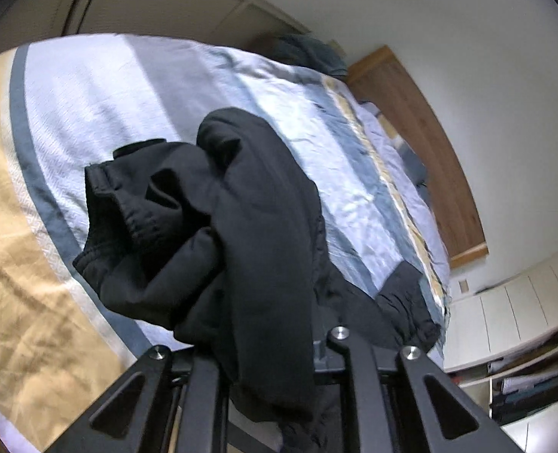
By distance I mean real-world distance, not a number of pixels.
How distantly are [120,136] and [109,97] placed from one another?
0.214ft

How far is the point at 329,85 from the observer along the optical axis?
3.348ft

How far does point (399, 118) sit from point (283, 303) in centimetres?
173.7

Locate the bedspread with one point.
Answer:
[97,96]

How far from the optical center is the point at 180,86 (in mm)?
295

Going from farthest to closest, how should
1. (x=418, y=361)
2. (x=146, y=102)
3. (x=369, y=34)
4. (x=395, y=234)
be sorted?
1. (x=369, y=34)
2. (x=395, y=234)
3. (x=146, y=102)
4. (x=418, y=361)

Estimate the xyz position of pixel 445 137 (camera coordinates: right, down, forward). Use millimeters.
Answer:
(1182, -642, 1275)

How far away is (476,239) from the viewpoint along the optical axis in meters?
1.45

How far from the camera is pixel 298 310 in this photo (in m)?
0.07

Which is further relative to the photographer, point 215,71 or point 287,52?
point 287,52

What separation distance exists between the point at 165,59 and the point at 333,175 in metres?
0.47

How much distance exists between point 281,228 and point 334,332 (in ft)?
0.14

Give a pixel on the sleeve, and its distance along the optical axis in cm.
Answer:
[263, 224], 6.9 cm

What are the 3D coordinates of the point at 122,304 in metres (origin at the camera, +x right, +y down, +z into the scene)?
(-0.057, 0.028, 0.068)

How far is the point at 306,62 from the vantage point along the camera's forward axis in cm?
120.5

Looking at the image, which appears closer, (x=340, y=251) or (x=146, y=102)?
(x=146, y=102)

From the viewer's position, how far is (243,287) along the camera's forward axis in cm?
6.3

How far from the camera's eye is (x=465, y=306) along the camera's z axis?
5.470ft

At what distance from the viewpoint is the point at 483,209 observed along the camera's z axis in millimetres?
1353
